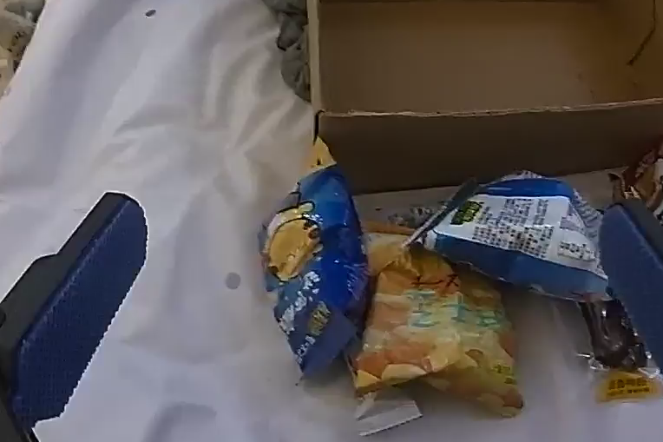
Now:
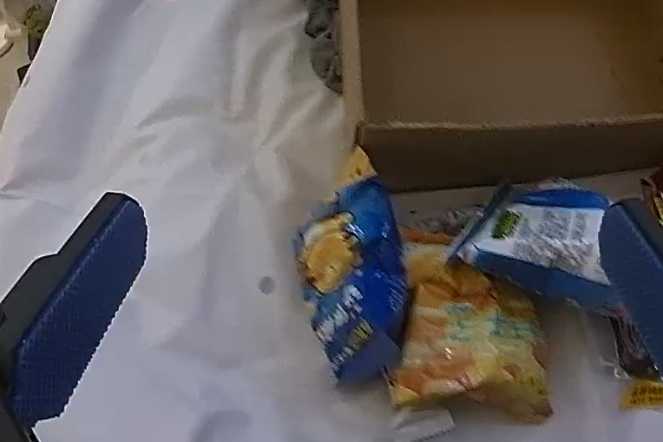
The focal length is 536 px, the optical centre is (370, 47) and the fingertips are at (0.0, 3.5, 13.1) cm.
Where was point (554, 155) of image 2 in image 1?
[519, 154]
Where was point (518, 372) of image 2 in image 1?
[483, 359]
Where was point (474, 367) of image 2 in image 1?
[436, 352]
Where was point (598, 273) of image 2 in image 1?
[562, 256]
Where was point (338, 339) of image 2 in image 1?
[299, 327]
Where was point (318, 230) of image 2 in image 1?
[280, 220]
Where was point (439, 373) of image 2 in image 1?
[400, 358]
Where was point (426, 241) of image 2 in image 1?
[389, 232]
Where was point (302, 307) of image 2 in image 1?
[265, 299]
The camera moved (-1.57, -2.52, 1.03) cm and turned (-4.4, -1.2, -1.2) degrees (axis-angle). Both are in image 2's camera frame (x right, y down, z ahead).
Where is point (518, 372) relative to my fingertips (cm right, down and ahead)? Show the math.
Match in image 1: (483, 359)
Lens distortion: too large to triangulate
Estimated depth ≈ 20.9 cm
Right of the camera ≈ 6.9 cm
Down from the camera ≈ 15.2 cm
From the fingertips = (right, down, depth) - fingertips = (6.9, 15.2, 20.9) - (0.0, 3.5, 13.1) = (6.9, 11.7, 7.8) cm
Would the fingertips close on that exact spot? no
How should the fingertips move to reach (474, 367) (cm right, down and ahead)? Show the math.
Match in image 1: (436, 352)
Lens distortion: too large to triangulate
Estimated depth ≈ 20.6 cm
Right of the camera ≈ 4.6 cm
Down from the camera ≈ 14.4 cm
From the fingertips = (right, down, depth) - fingertips = (4.6, 14.4, 20.6) - (0.0, 3.5, 13.1) = (4.6, 10.9, 7.5) cm
Would the fingertips close on that exact spot? no
